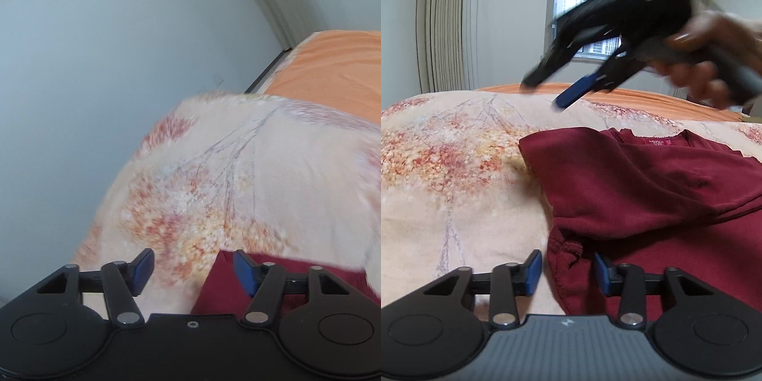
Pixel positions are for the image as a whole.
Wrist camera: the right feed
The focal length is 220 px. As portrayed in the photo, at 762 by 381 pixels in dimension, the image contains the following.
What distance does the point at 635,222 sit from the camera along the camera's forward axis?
0.592 ft

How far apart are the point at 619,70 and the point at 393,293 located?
30.1 centimetres

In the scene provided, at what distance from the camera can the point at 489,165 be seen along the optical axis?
236 mm

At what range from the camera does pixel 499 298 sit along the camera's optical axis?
69 mm

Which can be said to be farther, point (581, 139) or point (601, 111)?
point (601, 111)

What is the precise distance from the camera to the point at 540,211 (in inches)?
7.85

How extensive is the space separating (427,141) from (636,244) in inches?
11.36

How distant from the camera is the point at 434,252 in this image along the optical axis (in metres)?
0.153

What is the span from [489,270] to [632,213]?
128mm

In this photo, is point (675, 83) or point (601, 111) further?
point (601, 111)

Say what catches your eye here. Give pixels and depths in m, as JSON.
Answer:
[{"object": "floral bedspread", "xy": [434, 176], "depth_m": 0.212}, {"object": "maroon garment", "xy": [669, 205], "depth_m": 0.201}]

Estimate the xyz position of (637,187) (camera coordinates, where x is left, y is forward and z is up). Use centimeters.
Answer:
(-6.2, 19.9, 0.4)

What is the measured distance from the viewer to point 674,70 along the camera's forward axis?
0.161m

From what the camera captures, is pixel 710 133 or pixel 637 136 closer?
pixel 637 136

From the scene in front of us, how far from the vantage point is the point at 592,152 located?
21.3cm

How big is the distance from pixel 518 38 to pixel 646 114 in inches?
81.59

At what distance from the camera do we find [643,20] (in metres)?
0.138

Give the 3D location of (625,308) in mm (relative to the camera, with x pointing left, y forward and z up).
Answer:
(-18, 63, -39)
